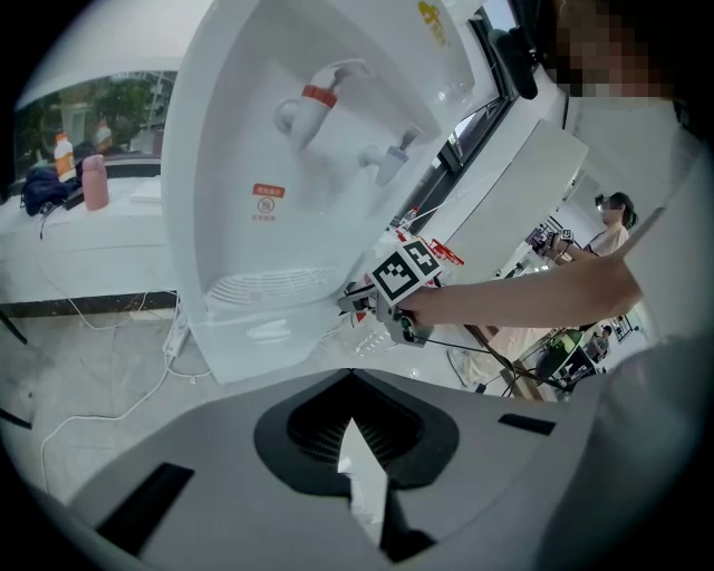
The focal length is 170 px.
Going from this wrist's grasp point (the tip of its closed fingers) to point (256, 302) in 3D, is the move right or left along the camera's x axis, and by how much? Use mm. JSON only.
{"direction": "left", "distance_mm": 137}

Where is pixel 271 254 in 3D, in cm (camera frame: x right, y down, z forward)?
(-11.5, -4.1, 21.7)

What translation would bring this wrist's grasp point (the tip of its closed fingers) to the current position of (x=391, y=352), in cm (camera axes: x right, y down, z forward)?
(18.5, 32.1, 75.9)

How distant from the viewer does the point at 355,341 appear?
0.756 metres

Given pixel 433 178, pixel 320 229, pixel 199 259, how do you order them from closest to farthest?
pixel 199 259
pixel 320 229
pixel 433 178

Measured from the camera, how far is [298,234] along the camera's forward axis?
0.220 m

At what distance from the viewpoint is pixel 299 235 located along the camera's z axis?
22.3 cm

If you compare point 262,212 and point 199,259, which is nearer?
point 199,259

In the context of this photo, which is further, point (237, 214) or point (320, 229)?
point (320, 229)

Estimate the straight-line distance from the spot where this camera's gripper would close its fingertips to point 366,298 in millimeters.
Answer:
179

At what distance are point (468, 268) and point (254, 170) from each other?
1318 mm

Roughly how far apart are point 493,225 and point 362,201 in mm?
1198

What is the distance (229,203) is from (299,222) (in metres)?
0.088

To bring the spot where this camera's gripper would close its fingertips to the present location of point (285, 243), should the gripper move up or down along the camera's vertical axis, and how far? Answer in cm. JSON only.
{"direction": "up", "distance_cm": 10.9}

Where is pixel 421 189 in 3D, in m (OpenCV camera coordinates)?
(0.548, -0.795, 1.249)

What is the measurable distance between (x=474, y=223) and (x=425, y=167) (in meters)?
1.126

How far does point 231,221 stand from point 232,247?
0.034m

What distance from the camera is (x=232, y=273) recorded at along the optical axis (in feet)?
0.645

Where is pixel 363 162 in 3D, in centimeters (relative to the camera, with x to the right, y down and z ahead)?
(1.0, -15.2, 18.3)

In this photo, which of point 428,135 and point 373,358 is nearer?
point 428,135

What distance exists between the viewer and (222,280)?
7.36 inches

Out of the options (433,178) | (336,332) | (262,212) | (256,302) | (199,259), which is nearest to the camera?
(199,259)

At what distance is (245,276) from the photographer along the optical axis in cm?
21.1

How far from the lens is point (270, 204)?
165mm

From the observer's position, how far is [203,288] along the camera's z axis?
157 millimetres

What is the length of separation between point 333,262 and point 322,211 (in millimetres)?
114

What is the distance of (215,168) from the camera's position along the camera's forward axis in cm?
10.1
